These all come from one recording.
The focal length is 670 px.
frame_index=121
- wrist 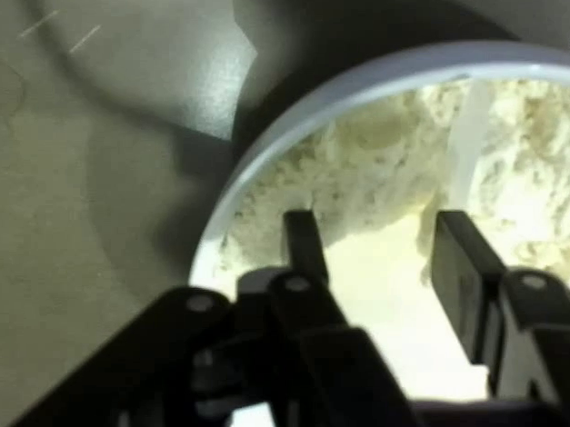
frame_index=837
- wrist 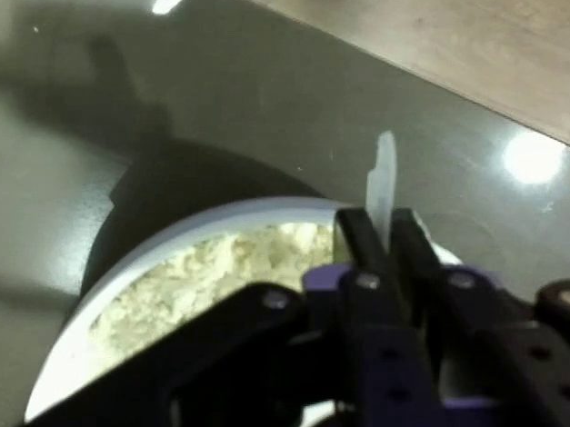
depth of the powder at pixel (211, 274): 202 mm.
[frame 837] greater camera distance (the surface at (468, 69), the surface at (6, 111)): The surface at (468, 69).
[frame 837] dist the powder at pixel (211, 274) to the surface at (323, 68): 96 mm.
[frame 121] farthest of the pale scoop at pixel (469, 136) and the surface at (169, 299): The pale scoop at pixel (469, 136).
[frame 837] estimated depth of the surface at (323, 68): 252 mm.
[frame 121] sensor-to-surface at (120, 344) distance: 108 mm.
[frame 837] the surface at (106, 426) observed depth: 90 mm.
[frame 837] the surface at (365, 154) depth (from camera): 262 mm.
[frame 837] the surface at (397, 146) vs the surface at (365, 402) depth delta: 175 mm.
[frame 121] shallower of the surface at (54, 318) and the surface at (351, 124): The surface at (351, 124).
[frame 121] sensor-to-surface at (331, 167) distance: 172 mm.
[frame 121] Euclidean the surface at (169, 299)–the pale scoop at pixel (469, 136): 89 mm.
